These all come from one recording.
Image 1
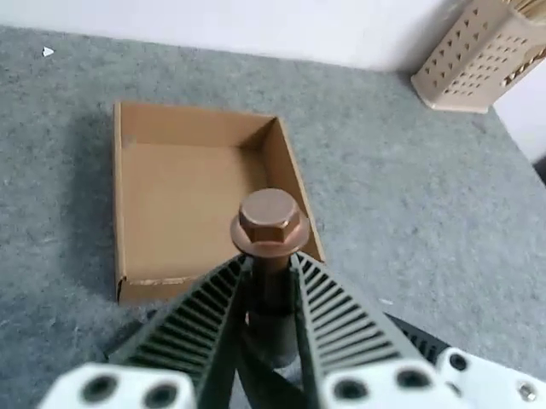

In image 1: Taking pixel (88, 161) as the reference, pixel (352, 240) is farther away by 6.5 centimeters.
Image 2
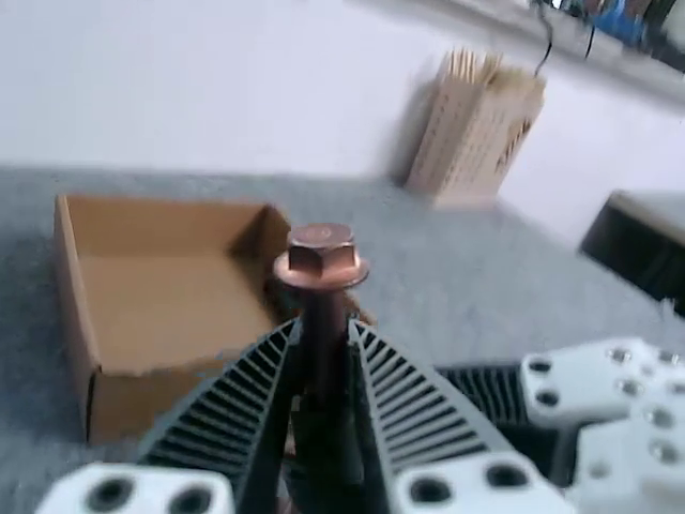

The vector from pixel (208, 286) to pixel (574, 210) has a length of 91.8 centimeters.
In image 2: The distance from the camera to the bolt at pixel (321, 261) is 10.5 centimeters.
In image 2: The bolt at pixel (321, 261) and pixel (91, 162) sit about 41.9 centimeters from each other.
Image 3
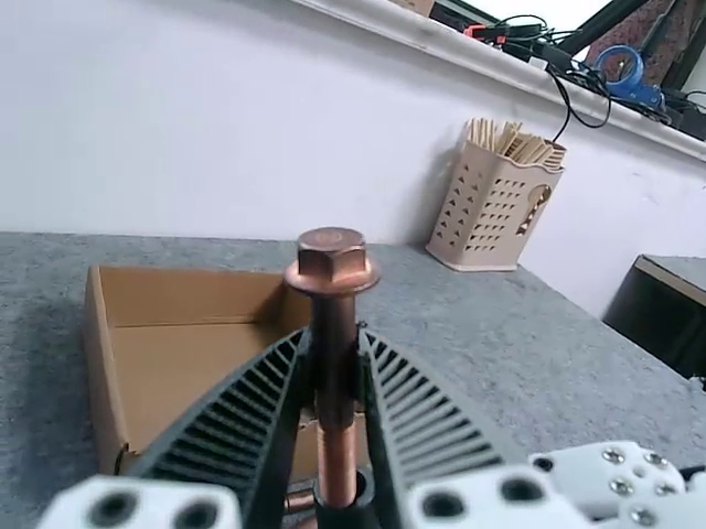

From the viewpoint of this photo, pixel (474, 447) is 8.6 centimeters away.
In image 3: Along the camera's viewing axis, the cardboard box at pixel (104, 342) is 27.0 centimeters out.
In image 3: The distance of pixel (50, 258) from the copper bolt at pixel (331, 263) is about 39.5 centimeters.
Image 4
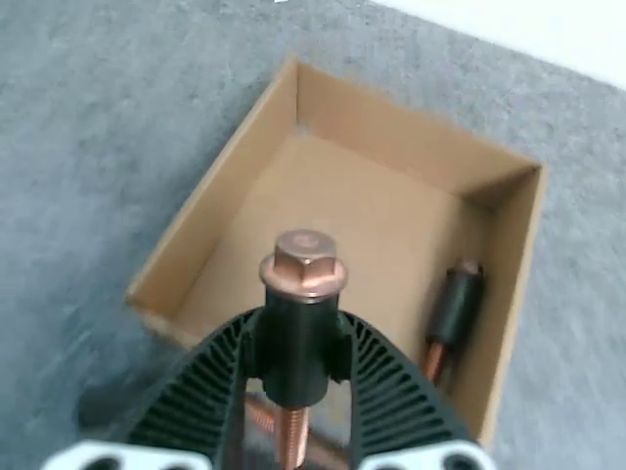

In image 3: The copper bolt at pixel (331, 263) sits 10.6 centimeters from the camera.
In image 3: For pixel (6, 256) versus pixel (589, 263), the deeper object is pixel (589, 263).
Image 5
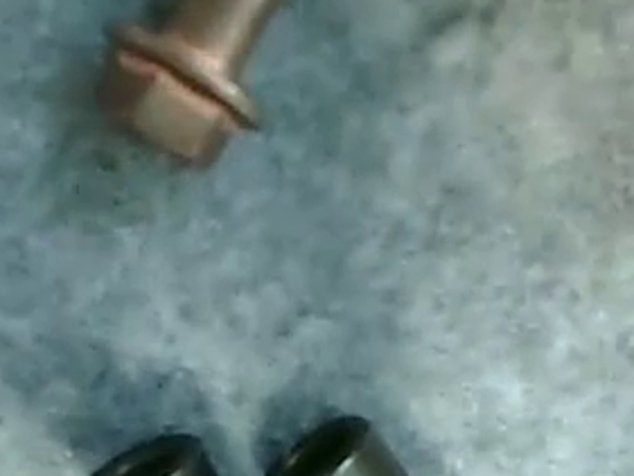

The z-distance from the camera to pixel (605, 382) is 13.7 centimeters.
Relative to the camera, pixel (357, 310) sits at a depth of 12.9 centimeters.
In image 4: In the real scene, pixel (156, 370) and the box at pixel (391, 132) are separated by 18.4 centimeters, point to point.
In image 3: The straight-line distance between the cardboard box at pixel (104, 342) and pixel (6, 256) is 19.8 centimeters.
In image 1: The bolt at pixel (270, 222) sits 10.0 centimeters from the camera.
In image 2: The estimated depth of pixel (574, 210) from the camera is 103.9 centimeters.
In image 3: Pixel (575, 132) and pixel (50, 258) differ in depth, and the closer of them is pixel (50, 258).
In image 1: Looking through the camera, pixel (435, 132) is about 56.9 centimeters away.
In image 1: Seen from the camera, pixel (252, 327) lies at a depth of 12.6 centimeters.
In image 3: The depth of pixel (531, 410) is 43.2 centimeters.
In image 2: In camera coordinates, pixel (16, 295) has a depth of 28.9 centimeters.
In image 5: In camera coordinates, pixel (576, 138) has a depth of 12.9 centimeters.
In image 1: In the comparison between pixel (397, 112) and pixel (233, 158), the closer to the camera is pixel (233, 158).
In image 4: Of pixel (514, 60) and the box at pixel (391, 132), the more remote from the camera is pixel (514, 60).
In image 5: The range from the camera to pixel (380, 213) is 12.7 centimeters.
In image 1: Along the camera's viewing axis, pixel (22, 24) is 38.7 centimeters out.
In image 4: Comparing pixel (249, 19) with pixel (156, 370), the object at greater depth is pixel (249, 19).
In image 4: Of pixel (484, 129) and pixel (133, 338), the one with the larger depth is pixel (484, 129).
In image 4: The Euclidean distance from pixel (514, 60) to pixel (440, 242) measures 18.5 centimeters.
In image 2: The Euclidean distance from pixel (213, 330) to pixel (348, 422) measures 20.4 centimeters.
